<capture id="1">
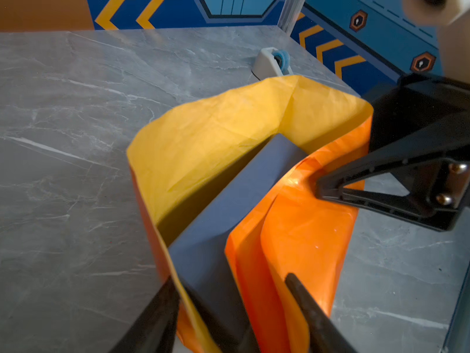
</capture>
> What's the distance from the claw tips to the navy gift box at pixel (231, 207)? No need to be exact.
4 cm.
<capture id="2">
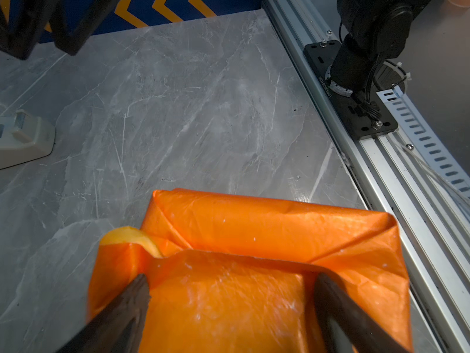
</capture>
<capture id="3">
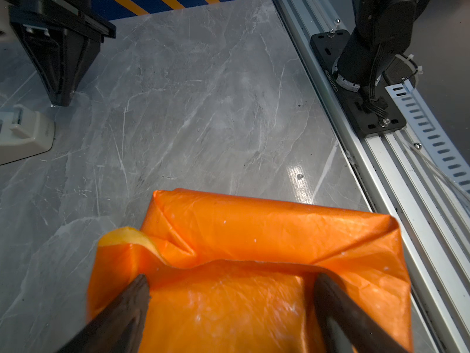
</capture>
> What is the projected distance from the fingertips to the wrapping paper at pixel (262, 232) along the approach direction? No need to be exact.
2 cm.
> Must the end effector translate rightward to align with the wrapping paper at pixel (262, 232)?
Yes.
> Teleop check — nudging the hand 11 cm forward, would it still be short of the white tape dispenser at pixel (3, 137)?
Yes.
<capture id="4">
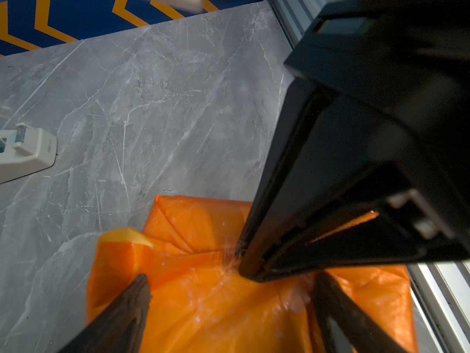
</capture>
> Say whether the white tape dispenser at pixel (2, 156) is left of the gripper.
Yes.
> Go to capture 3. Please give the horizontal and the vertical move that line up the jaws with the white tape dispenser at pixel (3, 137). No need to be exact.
29 cm to the left, 1 cm up.
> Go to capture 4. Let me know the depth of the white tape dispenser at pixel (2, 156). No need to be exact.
25 cm.
